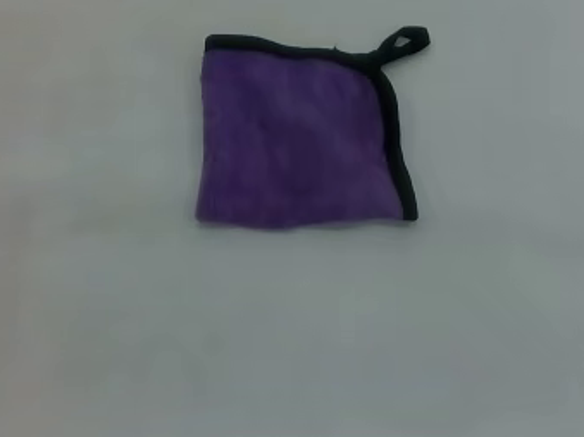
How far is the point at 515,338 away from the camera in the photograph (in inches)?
20.20

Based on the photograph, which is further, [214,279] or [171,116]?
[171,116]

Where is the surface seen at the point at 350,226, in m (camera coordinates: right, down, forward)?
(0.031, 0.004, 0.550)

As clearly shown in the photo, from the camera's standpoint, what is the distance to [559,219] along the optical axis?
55.0cm

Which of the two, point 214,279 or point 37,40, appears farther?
point 37,40

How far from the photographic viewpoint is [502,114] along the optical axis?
0.589 meters

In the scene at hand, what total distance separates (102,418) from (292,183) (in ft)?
0.517

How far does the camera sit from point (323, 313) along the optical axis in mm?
522

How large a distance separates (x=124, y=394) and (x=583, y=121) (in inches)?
11.49

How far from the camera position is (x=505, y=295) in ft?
1.725

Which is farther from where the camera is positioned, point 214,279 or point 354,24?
point 354,24

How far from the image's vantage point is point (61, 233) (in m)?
0.551

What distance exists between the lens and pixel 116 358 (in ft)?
1.678

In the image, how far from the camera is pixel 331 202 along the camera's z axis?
54.9 cm

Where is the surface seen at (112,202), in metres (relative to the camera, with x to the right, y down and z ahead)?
(-0.095, -0.009, 0.561)

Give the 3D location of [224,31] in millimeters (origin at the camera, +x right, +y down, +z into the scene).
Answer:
(-39, -110, 626)

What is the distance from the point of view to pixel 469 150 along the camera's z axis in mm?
576

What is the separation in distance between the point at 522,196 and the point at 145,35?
0.240 meters

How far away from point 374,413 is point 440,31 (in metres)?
0.247

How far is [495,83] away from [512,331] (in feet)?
0.521

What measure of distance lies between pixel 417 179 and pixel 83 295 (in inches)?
7.33
